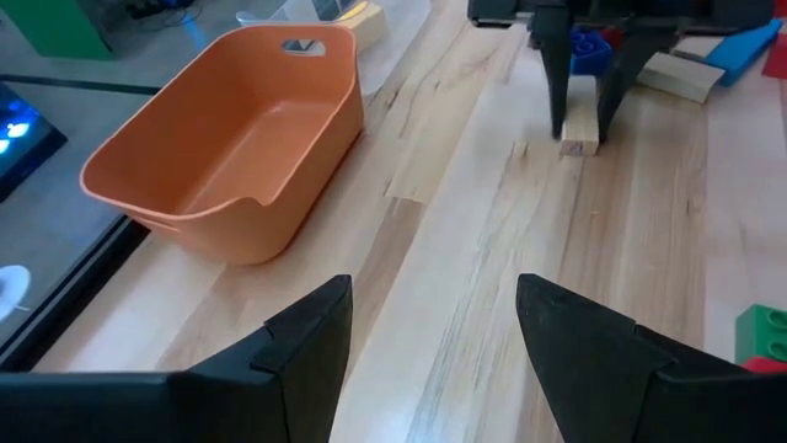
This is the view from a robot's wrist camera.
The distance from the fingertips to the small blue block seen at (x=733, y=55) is 35 cm.
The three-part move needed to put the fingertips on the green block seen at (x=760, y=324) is 17 cm right, 5 cm down and 7 cm forward.
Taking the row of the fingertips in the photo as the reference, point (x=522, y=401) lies below it.
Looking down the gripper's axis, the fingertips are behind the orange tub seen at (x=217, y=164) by 27 cm.
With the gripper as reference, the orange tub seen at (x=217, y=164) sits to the left.
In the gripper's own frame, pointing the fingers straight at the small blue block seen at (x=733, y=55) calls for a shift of 25 cm right and 7 cm up.
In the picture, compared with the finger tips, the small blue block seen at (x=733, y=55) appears higher.
